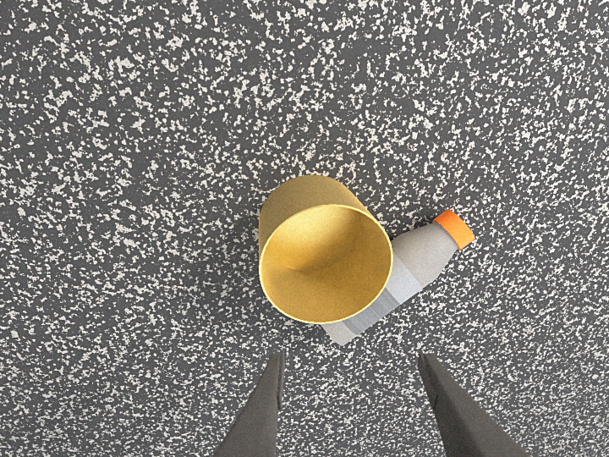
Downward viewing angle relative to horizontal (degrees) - 66 deg
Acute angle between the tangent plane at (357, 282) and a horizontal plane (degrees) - 90 deg
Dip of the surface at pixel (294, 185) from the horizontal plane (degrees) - 89 deg
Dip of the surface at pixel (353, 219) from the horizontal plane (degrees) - 0 deg
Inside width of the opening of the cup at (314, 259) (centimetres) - 8 centimetres
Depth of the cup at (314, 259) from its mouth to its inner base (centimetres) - 7 centimetres
